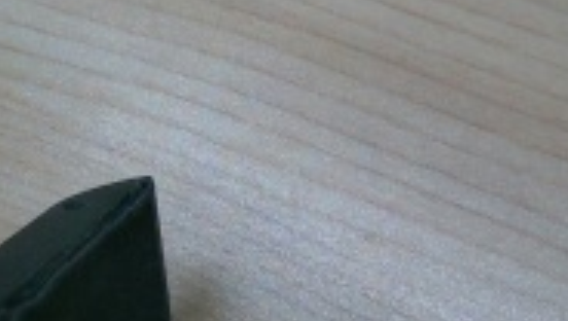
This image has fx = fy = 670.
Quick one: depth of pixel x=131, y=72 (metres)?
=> About 0.125 m.
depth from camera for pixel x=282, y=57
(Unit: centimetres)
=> About 12.1 cm.
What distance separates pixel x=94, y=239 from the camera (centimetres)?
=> About 7.3 cm.
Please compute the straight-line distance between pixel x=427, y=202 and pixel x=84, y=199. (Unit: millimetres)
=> About 50 mm.
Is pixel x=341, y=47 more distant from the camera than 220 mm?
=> No.
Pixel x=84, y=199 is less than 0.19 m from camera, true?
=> Yes.
